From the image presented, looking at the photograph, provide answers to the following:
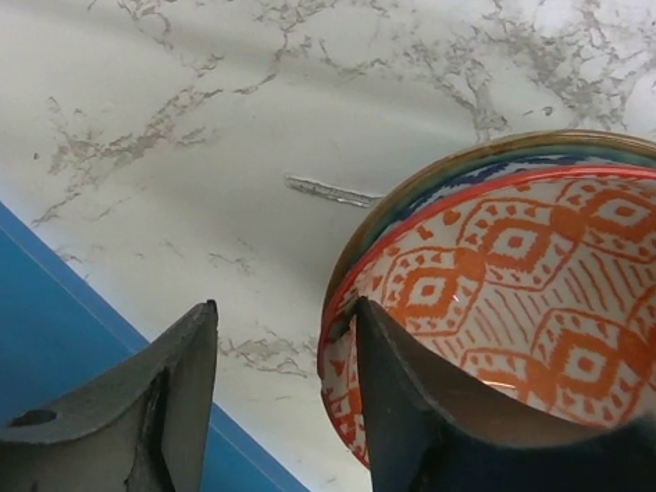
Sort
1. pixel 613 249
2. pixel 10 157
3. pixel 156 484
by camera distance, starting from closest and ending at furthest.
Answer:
1. pixel 156 484
2. pixel 613 249
3. pixel 10 157

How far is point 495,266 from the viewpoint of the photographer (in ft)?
0.561

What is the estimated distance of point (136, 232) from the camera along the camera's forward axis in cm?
23.2

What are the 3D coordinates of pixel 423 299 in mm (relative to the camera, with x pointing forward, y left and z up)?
(174, -30, -17)

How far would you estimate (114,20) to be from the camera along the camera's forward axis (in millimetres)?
201

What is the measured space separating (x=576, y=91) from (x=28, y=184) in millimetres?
221

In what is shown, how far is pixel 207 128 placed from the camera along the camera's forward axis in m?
0.210

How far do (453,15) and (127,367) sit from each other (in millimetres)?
152

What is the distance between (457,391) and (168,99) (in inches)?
6.60

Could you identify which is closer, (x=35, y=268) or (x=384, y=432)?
(x=384, y=432)

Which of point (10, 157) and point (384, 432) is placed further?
point (10, 157)

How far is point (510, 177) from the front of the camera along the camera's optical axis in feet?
0.390

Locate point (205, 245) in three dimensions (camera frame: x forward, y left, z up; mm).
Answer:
(228, 52, 0)

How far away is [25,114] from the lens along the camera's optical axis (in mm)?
221

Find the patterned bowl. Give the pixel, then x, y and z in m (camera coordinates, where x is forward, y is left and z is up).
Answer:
(534, 298), at (0.174, -0.064, -0.016)

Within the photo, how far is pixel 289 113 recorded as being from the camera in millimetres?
203

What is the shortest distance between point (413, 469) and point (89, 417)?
0.043m

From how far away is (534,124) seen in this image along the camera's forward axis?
19.0 centimetres
